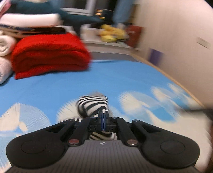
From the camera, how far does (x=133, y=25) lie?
4.233ft

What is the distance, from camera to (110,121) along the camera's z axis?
106 millimetres

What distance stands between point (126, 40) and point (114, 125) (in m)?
1.529

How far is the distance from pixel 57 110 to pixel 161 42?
1513 millimetres

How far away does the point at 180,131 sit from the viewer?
35.7cm

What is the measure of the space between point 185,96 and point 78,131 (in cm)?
99.5

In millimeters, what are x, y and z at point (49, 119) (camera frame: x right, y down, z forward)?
(-202, 113, 313)

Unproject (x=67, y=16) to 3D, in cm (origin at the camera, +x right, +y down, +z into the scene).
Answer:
(-27.8, -55.3, 56.6)

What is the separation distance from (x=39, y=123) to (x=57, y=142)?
318mm

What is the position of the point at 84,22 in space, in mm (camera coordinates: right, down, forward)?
(-151, -512, 628)

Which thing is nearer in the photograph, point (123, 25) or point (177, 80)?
point (177, 80)

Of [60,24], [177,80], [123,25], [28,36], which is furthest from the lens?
[123,25]

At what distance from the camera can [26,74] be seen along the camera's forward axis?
468 mm

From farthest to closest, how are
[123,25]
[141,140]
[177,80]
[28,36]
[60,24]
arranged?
[123,25] → [177,80] → [60,24] → [28,36] → [141,140]

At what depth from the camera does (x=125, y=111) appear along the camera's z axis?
0.433 metres

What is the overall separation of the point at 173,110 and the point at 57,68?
0.785m

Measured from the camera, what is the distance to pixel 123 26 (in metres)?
1.486

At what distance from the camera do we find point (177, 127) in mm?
382

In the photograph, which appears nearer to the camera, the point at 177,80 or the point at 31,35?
the point at 31,35

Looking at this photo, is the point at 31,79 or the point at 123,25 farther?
the point at 123,25

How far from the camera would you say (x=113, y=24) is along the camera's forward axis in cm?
163.1

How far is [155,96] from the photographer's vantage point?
0.581 m

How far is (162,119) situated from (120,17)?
180.4 cm
